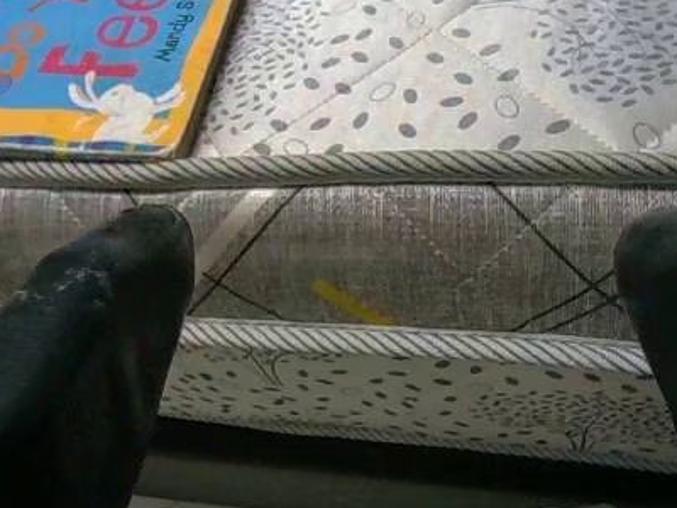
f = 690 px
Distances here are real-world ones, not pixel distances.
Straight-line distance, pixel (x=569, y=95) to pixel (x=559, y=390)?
0.12 meters

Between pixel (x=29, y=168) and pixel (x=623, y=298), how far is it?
0.25 meters

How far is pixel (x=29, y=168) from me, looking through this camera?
0.28 meters

